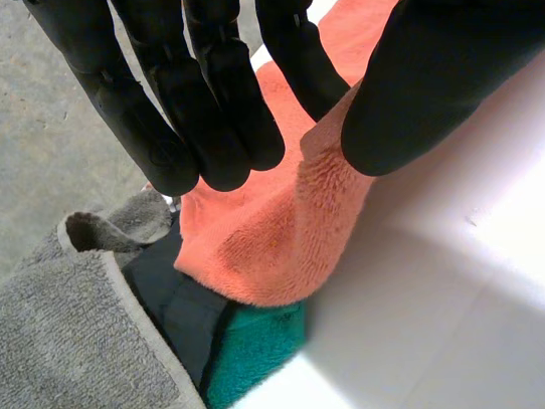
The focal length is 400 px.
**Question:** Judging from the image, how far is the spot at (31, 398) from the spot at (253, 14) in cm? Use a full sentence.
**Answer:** The spot at (31, 398) and the spot at (253, 14) are 60.4cm apart.

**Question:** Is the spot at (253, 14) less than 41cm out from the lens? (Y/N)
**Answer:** N

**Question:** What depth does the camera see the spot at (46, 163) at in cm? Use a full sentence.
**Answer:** Looking through the camera, the spot at (46, 163) is about 56.1cm away.

